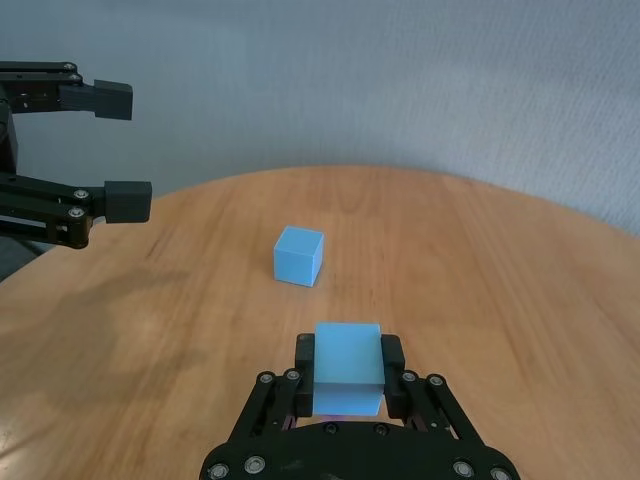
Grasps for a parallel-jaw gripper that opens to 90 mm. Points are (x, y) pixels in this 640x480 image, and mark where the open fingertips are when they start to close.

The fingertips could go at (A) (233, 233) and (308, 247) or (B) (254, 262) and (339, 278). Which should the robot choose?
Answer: B

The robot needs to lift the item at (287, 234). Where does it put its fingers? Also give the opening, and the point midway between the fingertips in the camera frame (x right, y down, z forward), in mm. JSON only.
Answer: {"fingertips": [[266, 257], [332, 271]], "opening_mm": 53, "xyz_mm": [-16, 17, 305]}

